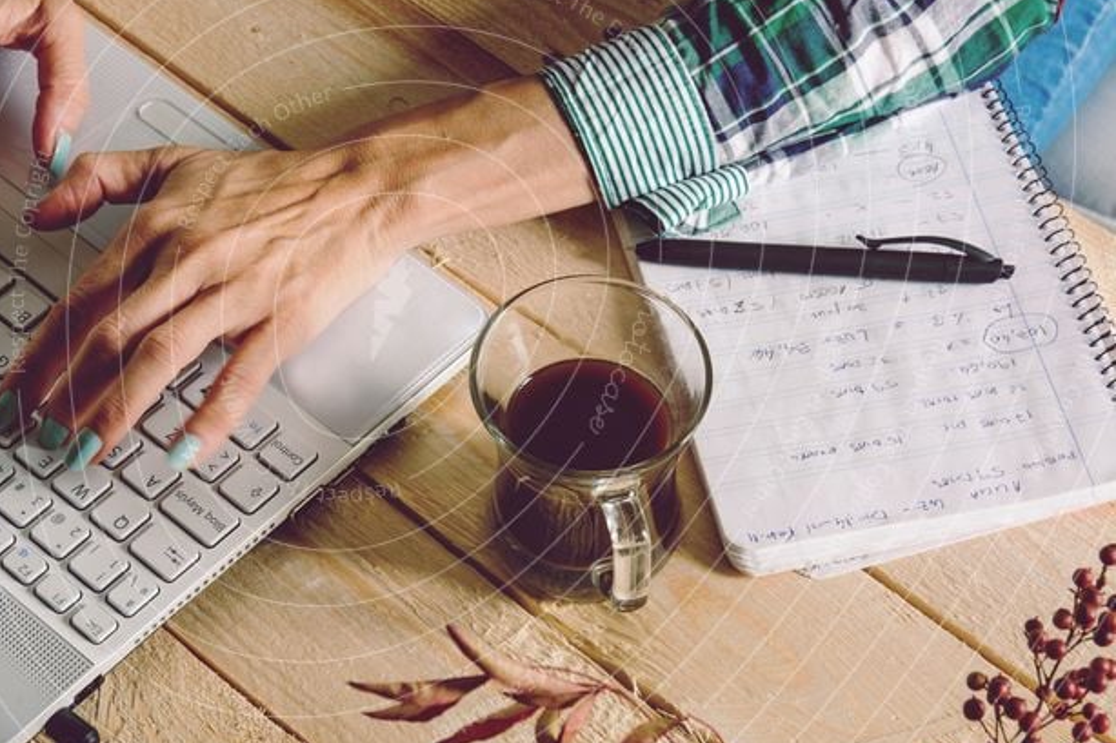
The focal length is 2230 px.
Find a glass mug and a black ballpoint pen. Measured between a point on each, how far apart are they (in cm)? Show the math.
Glass mug: at (589, 429), depth ≈ 74.7 cm
Black ballpoint pen: at (837, 257), depth ≈ 81.2 cm
Difference in the image plane ≈ 11.4 cm
Depth difference = 81.2 - 74.7 = 6.5 cm
Straight-line distance = √(difference in the image plane² + depth difference²) = √(11.4² + 6.5²) = 13.1 cm
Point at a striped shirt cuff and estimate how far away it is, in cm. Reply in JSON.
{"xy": [644, 128], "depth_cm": 83.7}
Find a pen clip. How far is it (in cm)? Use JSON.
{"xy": [933, 242], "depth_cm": 81.2}
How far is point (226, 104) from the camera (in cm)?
87.3
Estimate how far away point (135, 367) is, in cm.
78.0
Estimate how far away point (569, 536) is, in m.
0.746
